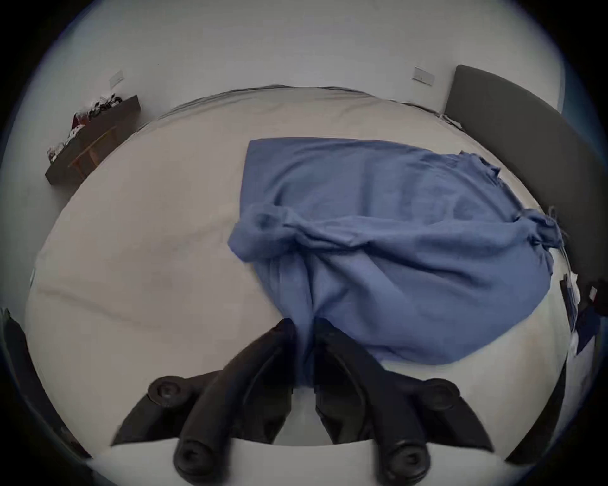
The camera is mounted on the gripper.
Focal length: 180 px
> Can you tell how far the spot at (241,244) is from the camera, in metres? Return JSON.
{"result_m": 0.135}
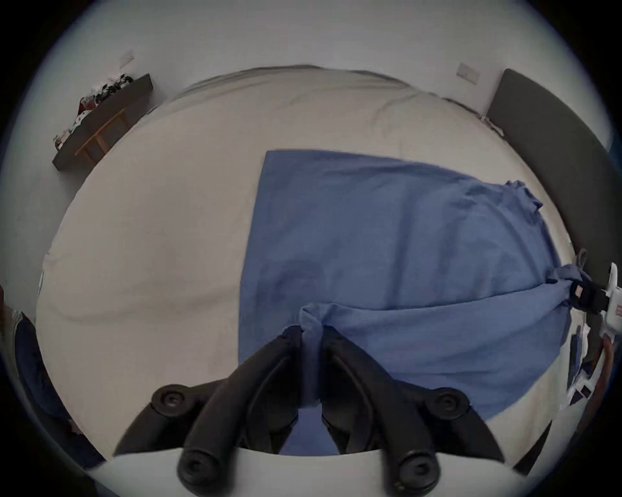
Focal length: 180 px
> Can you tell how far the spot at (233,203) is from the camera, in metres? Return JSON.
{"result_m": 0.185}
